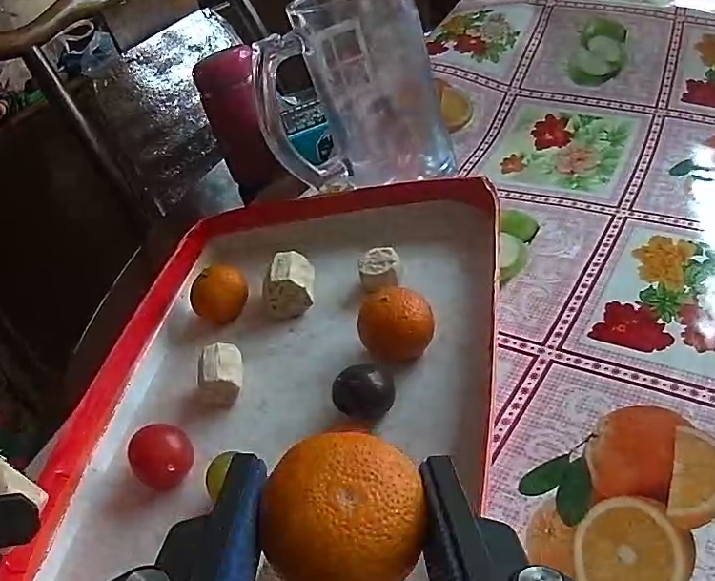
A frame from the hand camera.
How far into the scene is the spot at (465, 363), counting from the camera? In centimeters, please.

27.2

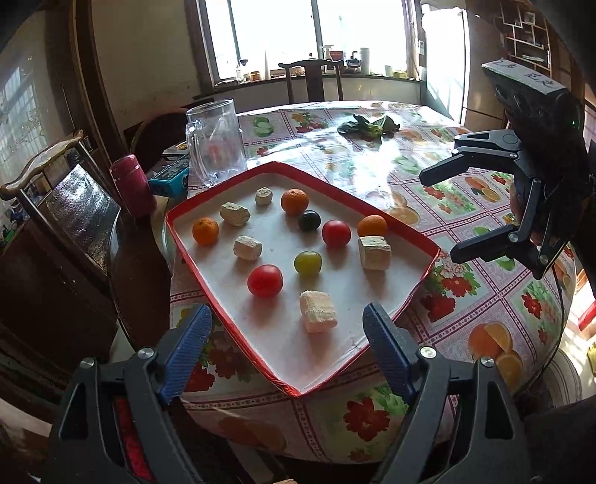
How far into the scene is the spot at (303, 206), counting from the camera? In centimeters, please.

29.9

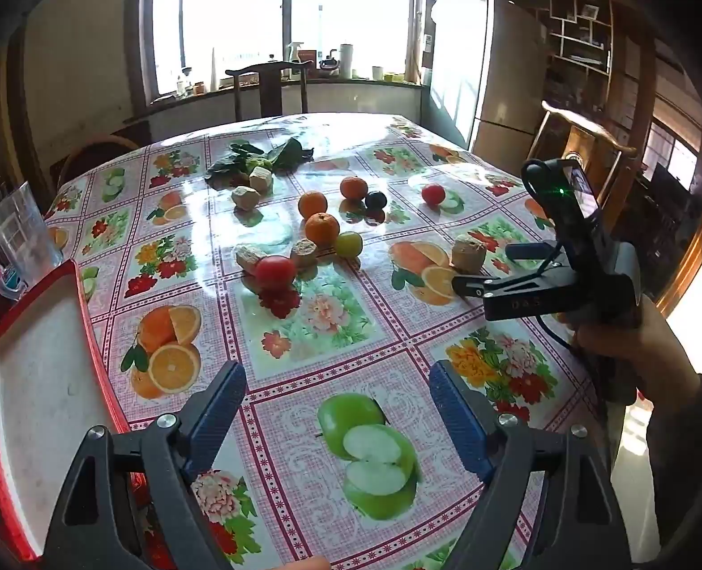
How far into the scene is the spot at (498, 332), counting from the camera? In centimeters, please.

20.0

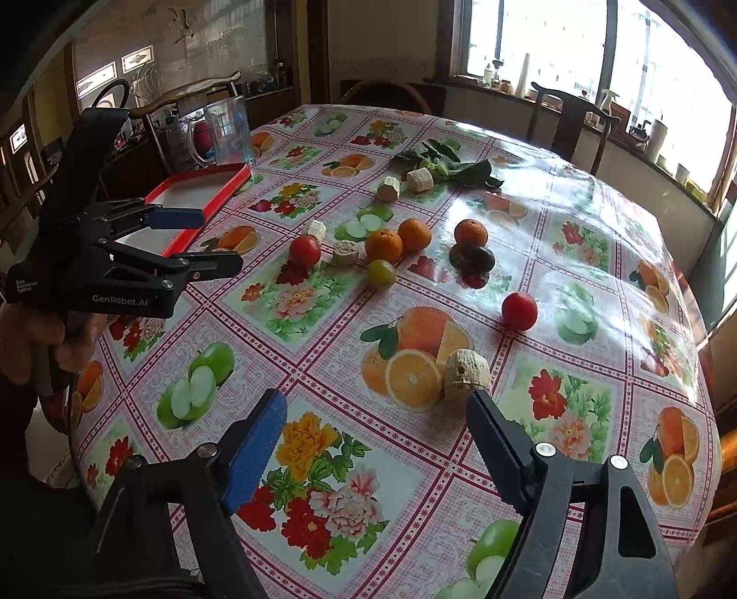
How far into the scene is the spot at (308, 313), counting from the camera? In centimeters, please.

23.4

